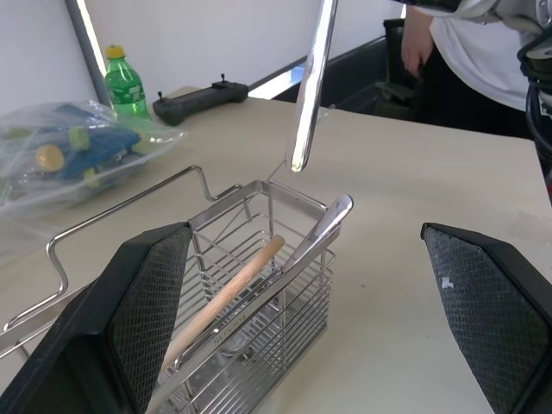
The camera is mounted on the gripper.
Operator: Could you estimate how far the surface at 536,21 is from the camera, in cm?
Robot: 24.4 cm
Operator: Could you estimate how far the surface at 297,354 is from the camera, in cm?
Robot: 29.6 cm
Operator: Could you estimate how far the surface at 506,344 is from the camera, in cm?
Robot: 6.7 cm
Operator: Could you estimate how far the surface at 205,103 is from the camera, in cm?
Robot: 73.9 cm
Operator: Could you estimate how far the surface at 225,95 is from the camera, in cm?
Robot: 76.2 cm
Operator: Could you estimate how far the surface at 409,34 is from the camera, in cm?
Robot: 83.7 cm
